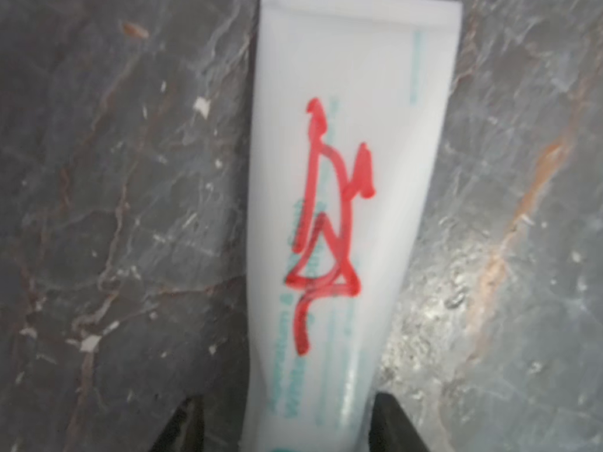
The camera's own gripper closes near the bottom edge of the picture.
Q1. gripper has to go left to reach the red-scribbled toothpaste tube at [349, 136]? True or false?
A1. False.

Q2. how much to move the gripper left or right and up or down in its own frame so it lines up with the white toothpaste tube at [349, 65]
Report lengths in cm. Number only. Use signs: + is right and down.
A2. 1.5, -7.5

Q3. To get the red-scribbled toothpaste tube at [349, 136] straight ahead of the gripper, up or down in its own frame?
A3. up

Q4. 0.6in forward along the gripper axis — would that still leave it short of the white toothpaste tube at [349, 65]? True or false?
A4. True.

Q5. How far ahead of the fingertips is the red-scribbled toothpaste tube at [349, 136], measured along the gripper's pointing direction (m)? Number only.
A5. 0.020

